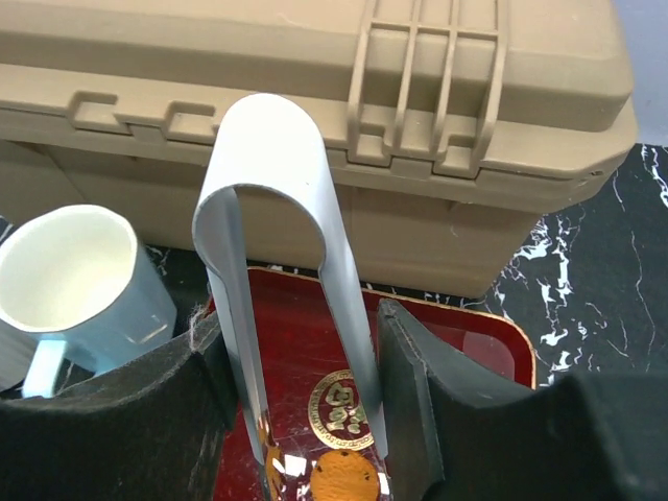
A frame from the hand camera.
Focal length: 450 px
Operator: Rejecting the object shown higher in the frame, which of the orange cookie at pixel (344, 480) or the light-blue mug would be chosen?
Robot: The orange cookie
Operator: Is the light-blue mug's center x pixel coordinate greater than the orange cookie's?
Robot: No
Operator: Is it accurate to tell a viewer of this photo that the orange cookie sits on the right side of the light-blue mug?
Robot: Yes
